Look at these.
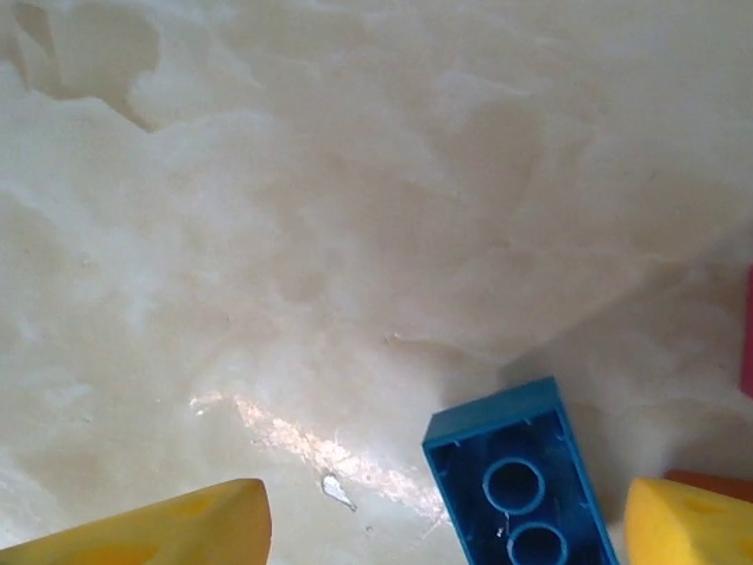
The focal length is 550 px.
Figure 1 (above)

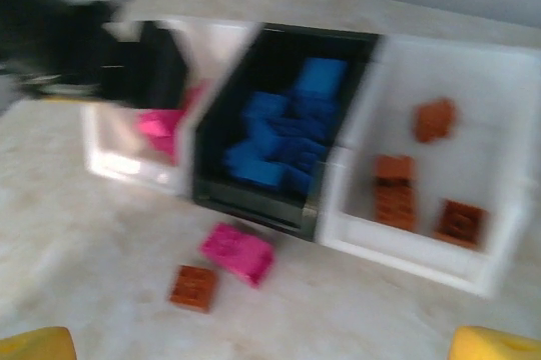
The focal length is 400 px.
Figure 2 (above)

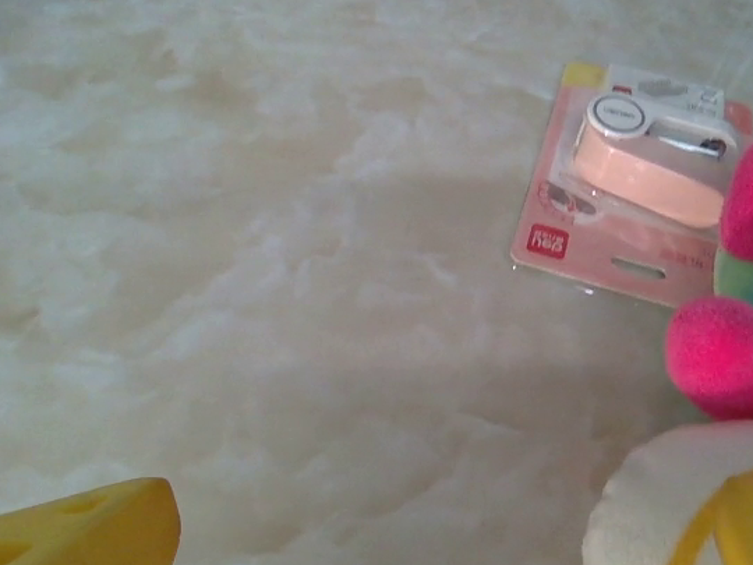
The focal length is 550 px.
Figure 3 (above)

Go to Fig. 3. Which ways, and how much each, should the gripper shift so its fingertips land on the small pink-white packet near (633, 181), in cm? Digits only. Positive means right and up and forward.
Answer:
8, 2, 15
